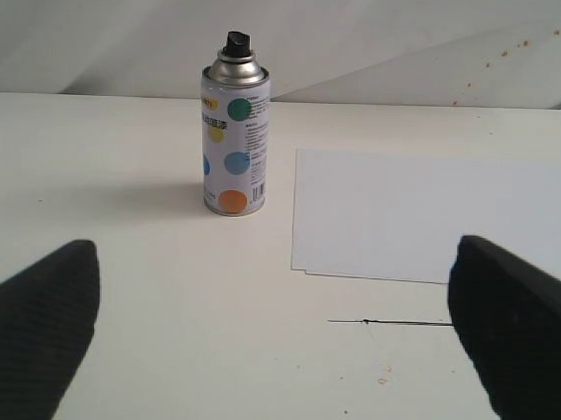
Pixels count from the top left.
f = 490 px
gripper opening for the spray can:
6 centimetres
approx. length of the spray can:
17 centimetres
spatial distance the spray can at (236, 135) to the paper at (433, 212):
21 centimetres
